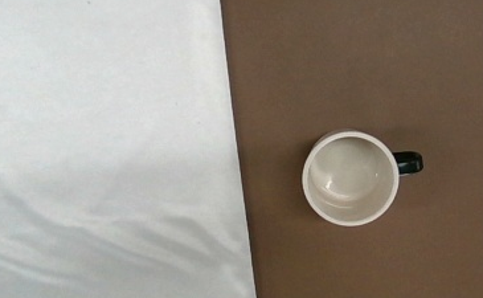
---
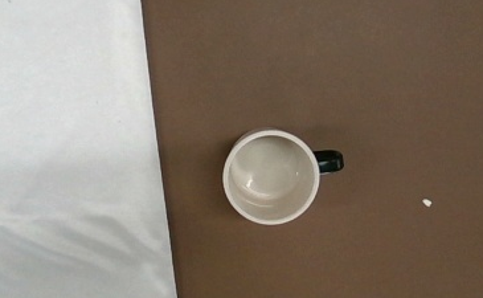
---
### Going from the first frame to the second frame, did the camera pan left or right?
Right

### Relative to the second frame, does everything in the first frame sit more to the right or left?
Right

